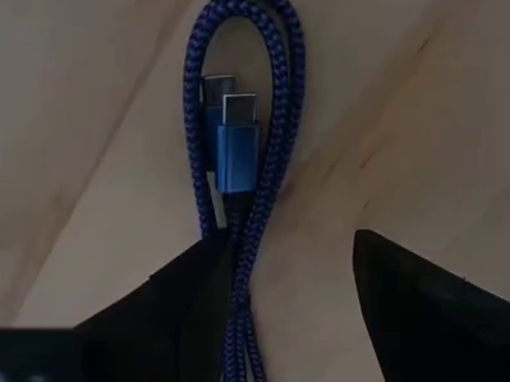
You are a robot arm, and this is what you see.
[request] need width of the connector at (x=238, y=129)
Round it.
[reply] around 1 centimetre
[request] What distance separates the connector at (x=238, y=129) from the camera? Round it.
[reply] around 10 centimetres
